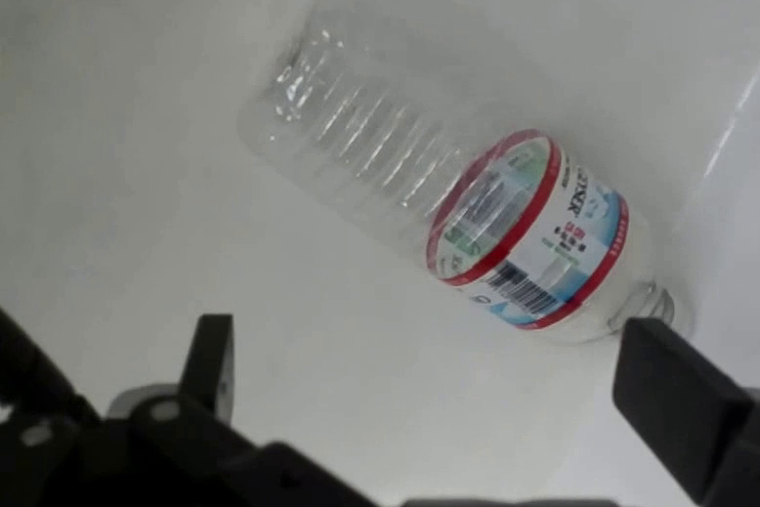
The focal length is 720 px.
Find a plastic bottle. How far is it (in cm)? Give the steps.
Location: (409, 151)
Endpoints: (284, 55), (671, 323)
Apparent span = √((671 - 284)² + (323 - 55)²) = 471 px
Actual span ≈ 19.1 cm
Distance = focal length · actual span / apparent span = 720 · 19.1 / 471 = 29.2 cm
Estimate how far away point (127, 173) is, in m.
0.295
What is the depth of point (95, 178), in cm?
29.5
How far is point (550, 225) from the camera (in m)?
0.249
